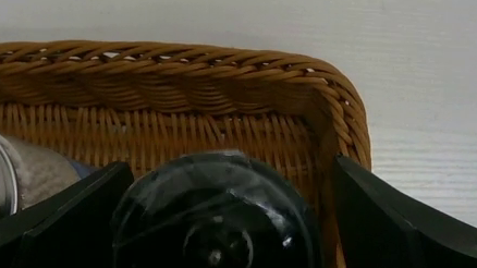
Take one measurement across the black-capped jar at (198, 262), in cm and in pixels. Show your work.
Real size: about 5.4 cm
Edges: (111, 262), (322, 262)
Size in pixels = 322 - 111 = 211 px
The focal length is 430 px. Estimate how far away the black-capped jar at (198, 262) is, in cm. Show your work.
Distance from the camera = focal length * real size / size in pixels = 430 * 5.4 / 211 = 11.0 cm
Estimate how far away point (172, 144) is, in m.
0.262
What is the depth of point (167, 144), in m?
0.262
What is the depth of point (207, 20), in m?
0.292
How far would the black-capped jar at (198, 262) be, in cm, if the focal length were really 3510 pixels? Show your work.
Distance from the camera = focal length * real size / size in pixels = 3510 * 5.4 / 211 = 89.8 cm
